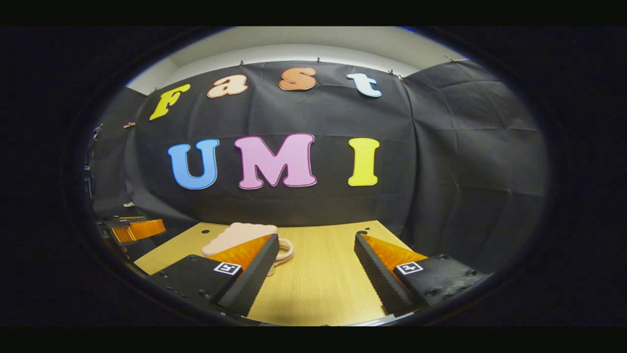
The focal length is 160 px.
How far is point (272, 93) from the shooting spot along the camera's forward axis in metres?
0.66

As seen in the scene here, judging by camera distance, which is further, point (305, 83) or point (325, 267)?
point (305, 83)

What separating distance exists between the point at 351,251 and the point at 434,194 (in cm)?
64.7

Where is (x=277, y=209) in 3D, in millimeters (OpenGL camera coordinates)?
(-189, -168, -766)

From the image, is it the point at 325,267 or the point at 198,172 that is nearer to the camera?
the point at 325,267

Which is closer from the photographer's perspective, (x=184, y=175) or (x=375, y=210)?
(x=184, y=175)

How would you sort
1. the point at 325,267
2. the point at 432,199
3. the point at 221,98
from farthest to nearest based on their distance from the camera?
the point at 432,199 → the point at 221,98 → the point at 325,267

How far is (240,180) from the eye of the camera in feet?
2.30

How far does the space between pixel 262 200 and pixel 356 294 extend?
24.63 inches

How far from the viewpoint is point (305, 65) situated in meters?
0.66

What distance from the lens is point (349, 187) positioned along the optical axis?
0.79 metres

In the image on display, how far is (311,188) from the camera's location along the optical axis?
76.1cm

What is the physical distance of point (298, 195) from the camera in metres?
0.76

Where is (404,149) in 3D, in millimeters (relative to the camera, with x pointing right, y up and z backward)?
(554, 215, -819)

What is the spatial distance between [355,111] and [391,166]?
40.6 cm

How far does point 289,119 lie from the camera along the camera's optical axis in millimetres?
694

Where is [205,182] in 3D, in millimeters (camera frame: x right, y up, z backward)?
(-560, -8, -663)

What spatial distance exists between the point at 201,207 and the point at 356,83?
3.976ft

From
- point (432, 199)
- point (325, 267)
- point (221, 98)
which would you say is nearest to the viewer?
point (325, 267)

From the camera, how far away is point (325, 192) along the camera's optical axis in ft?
2.56

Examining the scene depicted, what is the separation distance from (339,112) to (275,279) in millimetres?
884

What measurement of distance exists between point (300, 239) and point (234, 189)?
0.43 meters

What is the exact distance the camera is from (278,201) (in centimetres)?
75.5
